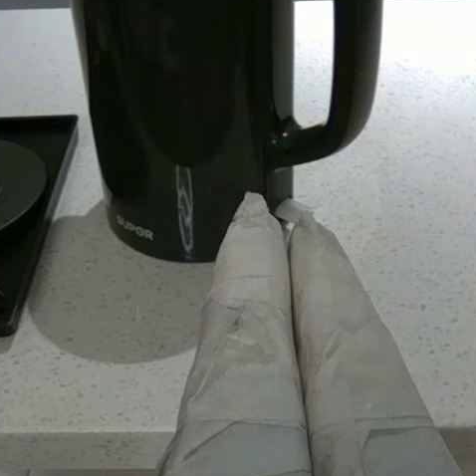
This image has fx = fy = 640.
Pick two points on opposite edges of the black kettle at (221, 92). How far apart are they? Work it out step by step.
Physical size ~ 16.4 cm
Endpoints: (88, 92), (373, 92)
Size in the image = 373 - 88 = 285 px
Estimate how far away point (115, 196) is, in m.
0.417
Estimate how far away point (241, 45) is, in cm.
33.5
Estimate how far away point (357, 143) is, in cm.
52.5
